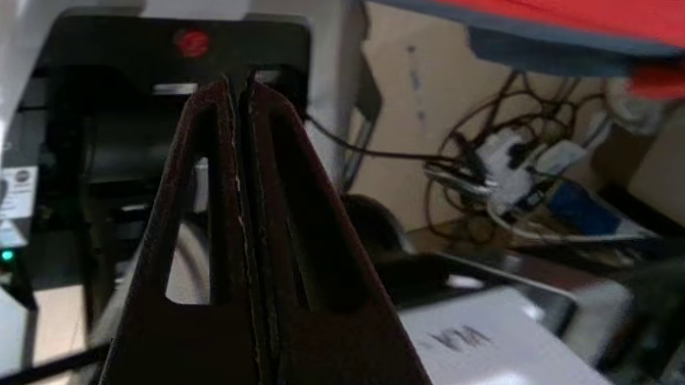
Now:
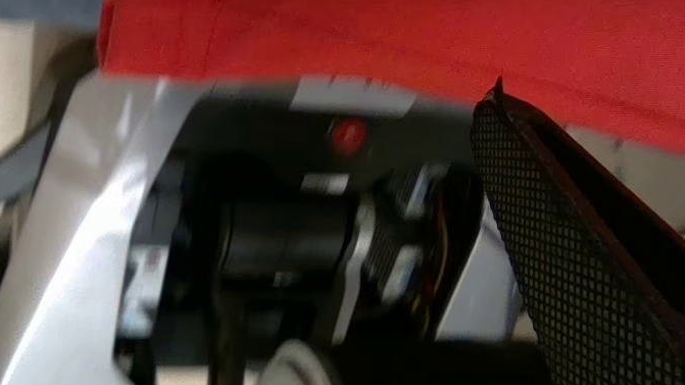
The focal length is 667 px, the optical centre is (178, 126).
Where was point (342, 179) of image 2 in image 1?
[188, 88]
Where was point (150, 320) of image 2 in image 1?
[24, 238]
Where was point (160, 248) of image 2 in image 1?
[28, 169]
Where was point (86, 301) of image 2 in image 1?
out of view
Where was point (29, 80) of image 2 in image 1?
out of view
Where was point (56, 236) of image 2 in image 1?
out of view
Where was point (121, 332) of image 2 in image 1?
out of view
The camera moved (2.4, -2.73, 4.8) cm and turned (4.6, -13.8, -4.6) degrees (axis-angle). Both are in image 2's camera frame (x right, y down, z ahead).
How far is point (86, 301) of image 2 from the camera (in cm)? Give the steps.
Same point in image 1: out of view, so can't triangulate
Estimated depth ≈ 56.8 cm
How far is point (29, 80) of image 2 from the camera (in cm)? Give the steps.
Same point in image 1: out of view, so can't triangulate
Estimated depth ≈ 72.2 cm
